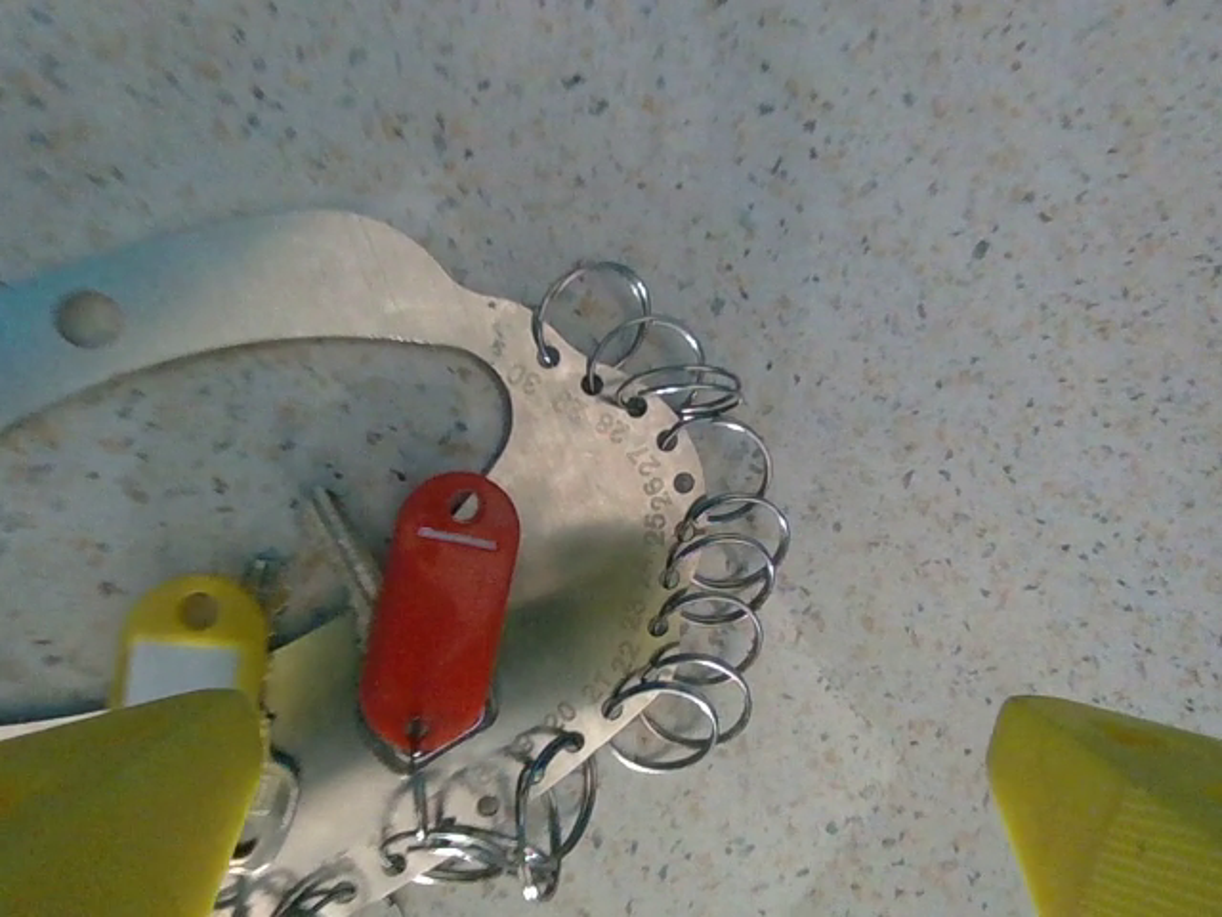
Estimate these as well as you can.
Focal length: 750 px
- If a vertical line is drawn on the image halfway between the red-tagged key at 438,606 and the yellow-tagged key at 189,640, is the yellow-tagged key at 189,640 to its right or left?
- Left
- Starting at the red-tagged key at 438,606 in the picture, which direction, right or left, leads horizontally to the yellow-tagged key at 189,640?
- Left
